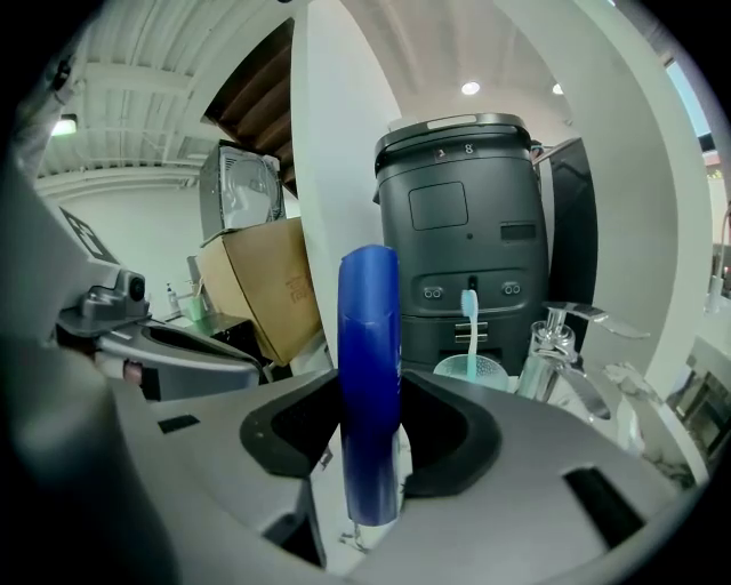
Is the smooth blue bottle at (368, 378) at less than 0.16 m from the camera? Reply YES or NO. YES
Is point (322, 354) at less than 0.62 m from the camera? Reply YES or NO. NO
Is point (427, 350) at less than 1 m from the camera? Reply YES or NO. YES
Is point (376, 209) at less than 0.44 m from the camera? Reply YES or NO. NO
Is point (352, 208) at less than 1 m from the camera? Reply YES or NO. YES
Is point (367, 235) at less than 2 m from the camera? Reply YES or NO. YES
